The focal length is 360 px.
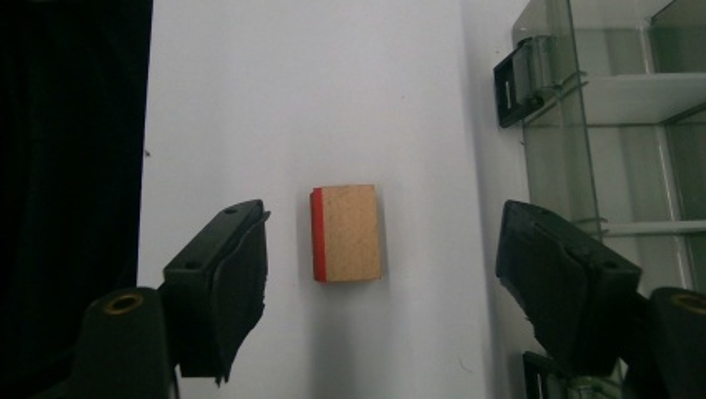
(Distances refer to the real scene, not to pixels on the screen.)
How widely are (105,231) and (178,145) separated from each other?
0.321 ft

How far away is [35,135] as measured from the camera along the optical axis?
20.1cm

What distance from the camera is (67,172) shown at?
8.03 inches

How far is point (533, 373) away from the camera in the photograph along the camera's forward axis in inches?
5.21

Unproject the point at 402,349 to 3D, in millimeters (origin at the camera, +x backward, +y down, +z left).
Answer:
(-143, 60, -20)

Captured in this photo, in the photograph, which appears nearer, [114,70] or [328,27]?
[328,27]

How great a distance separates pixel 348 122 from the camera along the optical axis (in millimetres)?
157

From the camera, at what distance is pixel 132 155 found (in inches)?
9.11

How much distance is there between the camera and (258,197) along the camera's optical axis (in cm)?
15.0

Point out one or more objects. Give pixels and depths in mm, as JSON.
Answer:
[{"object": "small tan wooden block", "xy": [348, 231], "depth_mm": 135}, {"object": "black latch", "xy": [522, 78], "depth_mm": 136}]

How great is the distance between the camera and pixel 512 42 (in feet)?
0.542

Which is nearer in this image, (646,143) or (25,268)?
(646,143)

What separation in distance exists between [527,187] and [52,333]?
24.5cm

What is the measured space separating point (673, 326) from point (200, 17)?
189 mm

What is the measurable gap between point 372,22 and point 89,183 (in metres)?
0.183

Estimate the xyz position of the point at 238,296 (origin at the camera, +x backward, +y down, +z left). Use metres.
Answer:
(-0.075, 0.020, 0.024)

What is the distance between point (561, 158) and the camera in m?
0.124
